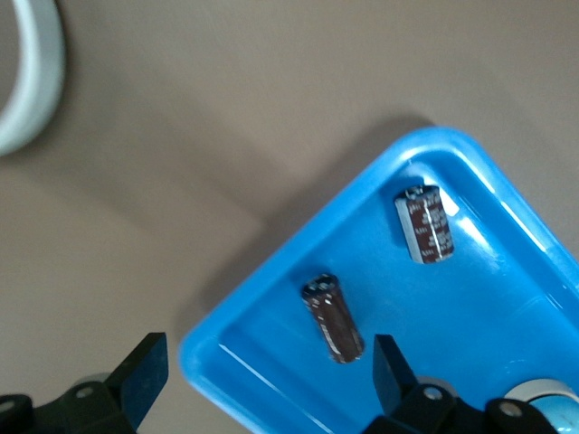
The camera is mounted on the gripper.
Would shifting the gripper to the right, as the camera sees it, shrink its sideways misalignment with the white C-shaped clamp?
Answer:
no
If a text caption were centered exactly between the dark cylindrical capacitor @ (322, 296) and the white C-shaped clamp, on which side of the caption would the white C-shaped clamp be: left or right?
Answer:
left
